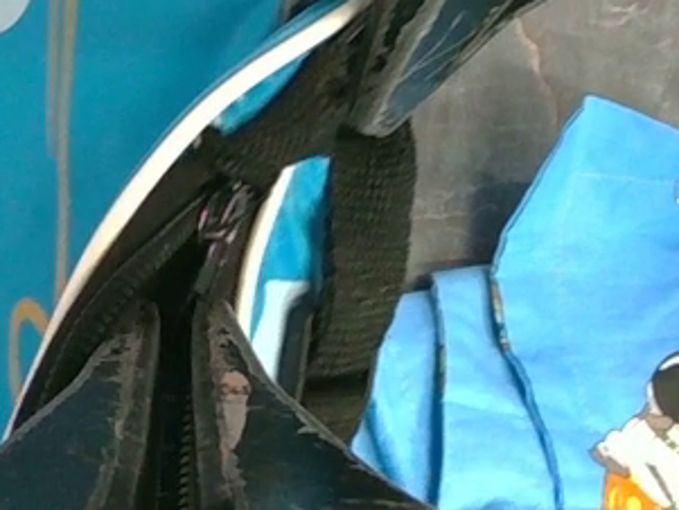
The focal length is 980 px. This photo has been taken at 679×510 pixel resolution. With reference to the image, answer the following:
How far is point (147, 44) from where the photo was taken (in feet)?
0.578

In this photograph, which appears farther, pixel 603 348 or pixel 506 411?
pixel 603 348

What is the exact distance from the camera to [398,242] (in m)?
0.173

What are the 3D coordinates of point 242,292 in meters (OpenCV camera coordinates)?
(-0.015, 0.006, 0.148)

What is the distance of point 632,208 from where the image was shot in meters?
0.363

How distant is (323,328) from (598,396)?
209mm

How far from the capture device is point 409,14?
0.138m

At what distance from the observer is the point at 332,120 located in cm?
15.1

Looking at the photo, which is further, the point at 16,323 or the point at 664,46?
the point at 664,46

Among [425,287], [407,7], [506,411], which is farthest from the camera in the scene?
[425,287]

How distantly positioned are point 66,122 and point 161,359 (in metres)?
0.076

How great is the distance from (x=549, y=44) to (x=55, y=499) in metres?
0.324

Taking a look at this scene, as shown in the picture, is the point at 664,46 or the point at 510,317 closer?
the point at 510,317

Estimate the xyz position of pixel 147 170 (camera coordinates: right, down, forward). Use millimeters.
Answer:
(-27, -12, 136)

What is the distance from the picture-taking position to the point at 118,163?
0.573 ft

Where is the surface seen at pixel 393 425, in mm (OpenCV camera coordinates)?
(15, 52, 310)

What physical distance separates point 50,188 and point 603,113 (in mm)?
204

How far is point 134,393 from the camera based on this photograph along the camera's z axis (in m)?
0.102

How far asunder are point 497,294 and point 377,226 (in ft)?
0.580

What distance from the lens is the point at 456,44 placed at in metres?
0.158

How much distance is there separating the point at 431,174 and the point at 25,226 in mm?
190

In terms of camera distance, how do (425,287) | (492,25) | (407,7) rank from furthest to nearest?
(425,287) > (492,25) > (407,7)

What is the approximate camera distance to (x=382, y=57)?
0.148m
